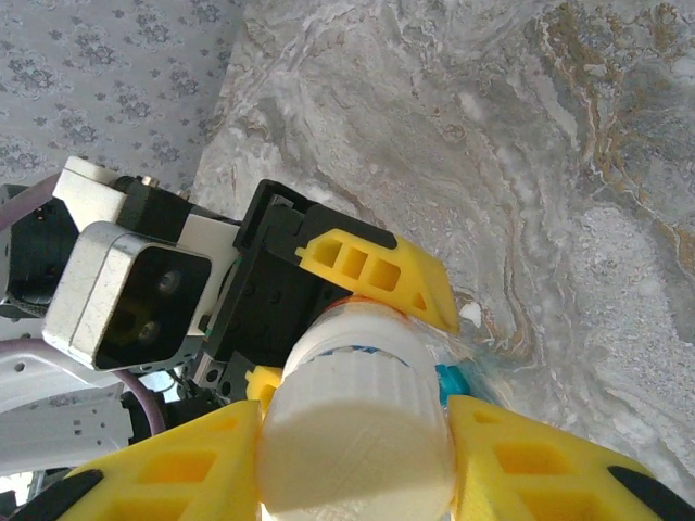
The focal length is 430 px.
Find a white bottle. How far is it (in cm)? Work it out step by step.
Position in the image: (355, 444)
Endpoints: (269, 409), (441, 409)
Apparent span = 441 - 269 = 172 px
Physical span: about 3.3 cm
Depth = focal length * physical span / apparent span = 430 * 3.3 / 172 = 8.2 cm
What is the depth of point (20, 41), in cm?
53.2
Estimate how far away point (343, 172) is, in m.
0.469
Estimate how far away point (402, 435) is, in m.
0.075
